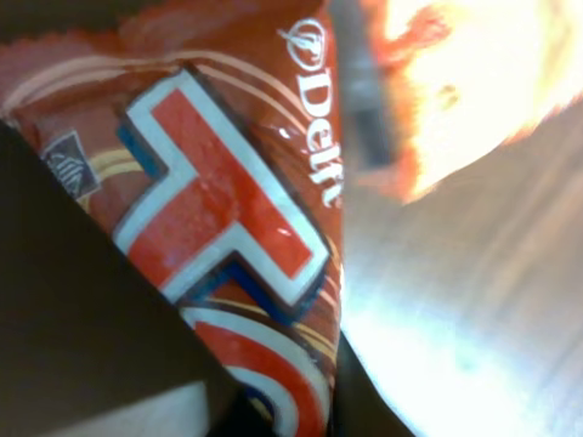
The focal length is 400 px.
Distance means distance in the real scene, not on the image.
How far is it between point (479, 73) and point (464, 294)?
7.0 centimetres

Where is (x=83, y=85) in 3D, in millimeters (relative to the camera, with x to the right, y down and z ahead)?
(-36, -23, 68)

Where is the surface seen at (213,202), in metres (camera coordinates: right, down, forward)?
(-0.013, -0.003, 0.067)

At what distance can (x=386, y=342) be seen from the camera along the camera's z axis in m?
0.12

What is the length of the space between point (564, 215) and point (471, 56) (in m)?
0.08

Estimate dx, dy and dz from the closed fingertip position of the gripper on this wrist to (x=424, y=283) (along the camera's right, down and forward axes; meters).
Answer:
(0.040, -0.014, 0.027)

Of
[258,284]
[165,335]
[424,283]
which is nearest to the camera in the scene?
[258,284]

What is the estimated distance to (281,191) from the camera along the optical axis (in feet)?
0.22

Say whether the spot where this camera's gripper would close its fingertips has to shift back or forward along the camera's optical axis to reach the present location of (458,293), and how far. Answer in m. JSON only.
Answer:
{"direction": "forward", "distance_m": 0.035}

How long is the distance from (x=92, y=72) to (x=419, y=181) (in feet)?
0.27

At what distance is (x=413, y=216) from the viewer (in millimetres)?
113

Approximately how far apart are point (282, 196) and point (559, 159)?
0.380 ft

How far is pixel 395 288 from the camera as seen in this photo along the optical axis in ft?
0.39

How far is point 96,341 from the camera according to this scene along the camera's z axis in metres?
0.09

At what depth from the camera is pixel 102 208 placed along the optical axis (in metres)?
0.07

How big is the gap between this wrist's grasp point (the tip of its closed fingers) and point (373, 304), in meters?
0.03

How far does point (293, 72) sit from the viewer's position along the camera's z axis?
7.0 centimetres

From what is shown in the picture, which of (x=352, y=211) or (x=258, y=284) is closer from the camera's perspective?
(x=258, y=284)

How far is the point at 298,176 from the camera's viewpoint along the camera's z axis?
0.07 metres

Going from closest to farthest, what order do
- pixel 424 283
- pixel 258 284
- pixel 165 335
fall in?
pixel 258 284, pixel 165 335, pixel 424 283

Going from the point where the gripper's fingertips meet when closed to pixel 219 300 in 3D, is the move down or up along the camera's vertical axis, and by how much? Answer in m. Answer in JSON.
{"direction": "up", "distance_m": 0.020}

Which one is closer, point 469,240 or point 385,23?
point 385,23

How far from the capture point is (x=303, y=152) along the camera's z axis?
7.0 centimetres

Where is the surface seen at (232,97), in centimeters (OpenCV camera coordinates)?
(-1.0, -2.1, 6.8)

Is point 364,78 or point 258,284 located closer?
point 258,284

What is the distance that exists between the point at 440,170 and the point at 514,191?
0.04 m

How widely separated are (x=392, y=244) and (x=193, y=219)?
6.5 centimetres
